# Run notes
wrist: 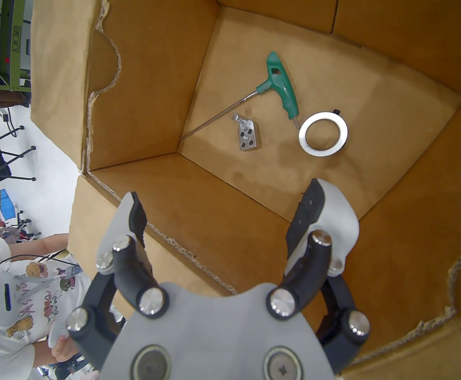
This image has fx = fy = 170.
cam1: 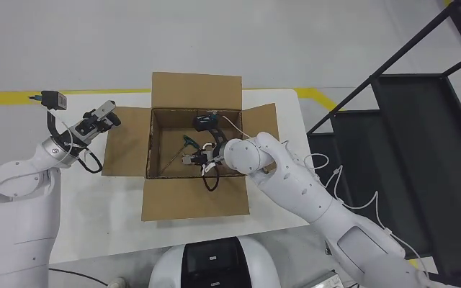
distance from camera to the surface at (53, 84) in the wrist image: 161 mm
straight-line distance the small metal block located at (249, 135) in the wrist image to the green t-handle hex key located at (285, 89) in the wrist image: 70 mm
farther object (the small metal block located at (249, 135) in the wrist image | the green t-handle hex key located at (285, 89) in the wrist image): The small metal block
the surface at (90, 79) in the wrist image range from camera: 150 mm
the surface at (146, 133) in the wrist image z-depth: 236 mm
